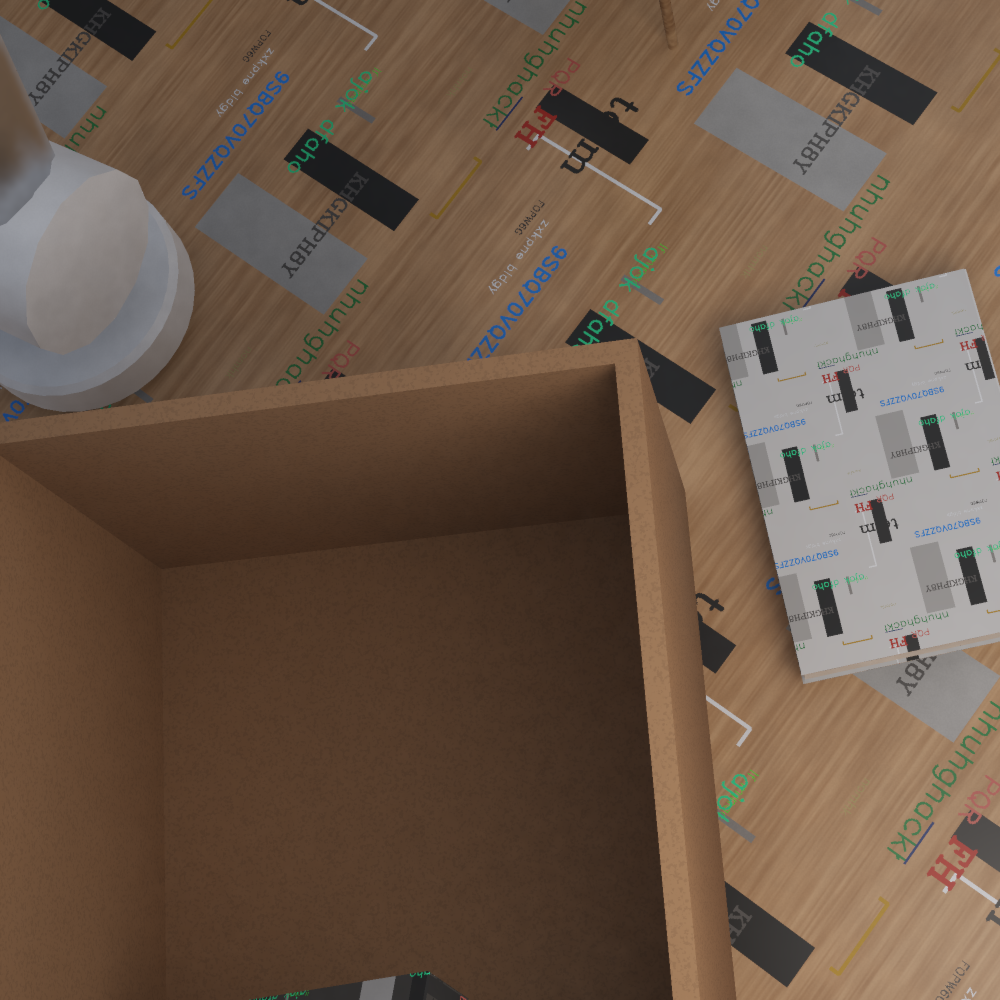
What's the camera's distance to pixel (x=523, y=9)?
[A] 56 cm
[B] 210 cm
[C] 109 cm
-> C
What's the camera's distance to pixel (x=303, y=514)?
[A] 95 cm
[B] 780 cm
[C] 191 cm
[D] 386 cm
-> A
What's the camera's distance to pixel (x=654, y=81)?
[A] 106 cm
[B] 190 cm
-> A
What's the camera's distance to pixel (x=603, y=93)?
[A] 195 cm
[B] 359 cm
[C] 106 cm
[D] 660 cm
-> C
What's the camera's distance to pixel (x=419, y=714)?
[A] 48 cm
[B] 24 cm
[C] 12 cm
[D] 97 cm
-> D
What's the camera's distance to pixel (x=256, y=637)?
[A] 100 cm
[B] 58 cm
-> A
